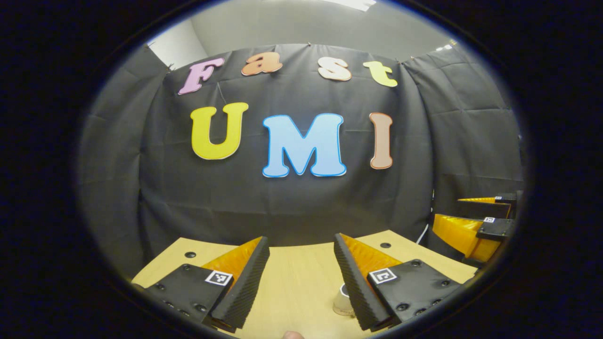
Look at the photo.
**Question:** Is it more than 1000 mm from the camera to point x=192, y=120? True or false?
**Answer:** False.

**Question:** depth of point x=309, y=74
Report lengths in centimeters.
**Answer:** Approximately 54 cm.

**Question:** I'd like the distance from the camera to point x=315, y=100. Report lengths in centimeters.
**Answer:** Approximately 54 cm.

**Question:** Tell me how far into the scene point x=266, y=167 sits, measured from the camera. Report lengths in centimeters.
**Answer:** Approximately 53 cm.

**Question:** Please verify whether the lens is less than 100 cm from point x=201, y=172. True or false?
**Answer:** True.

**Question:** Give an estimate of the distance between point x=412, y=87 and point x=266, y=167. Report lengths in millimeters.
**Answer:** Approximately 953 mm.

